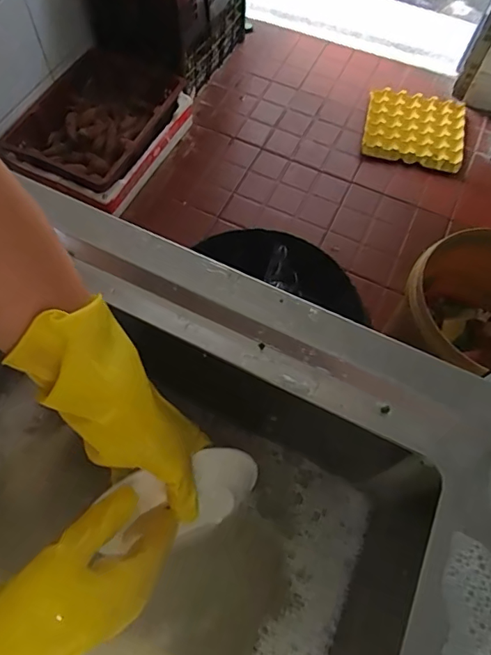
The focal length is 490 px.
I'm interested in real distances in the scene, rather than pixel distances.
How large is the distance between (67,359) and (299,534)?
1.032ft

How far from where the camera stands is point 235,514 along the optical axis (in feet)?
1.675

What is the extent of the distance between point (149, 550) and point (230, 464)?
0.347 feet

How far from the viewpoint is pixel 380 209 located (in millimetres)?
1380

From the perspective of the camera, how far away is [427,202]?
4.635ft

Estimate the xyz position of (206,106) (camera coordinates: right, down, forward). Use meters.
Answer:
(-0.124, -0.704, 1.508)

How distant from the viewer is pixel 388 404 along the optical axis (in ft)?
1.245

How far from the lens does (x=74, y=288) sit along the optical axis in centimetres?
34.7

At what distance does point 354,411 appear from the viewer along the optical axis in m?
0.378

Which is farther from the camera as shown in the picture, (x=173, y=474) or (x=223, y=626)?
(x=223, y=626)

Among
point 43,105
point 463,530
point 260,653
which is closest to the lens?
point 463,530

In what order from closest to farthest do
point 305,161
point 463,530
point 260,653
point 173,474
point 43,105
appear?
1. point 463,530
2. point 173,474
3. point 260,653
4. point 43,105
5. point 305,161

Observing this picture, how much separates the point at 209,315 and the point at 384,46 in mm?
1812

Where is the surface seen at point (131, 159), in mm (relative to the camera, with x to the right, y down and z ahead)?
(-310, -459, 1290)

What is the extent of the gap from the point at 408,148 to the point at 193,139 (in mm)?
653

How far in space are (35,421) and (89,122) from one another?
1.051 meters

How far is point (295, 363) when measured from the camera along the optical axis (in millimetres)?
388

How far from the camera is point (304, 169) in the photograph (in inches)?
56.80

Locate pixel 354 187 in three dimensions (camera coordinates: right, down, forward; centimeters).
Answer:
(32.1, -41.3, 142.1)

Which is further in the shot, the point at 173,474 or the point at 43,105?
the point at 43,105

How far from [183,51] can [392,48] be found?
2.989 feet

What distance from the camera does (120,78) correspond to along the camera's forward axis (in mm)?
1380
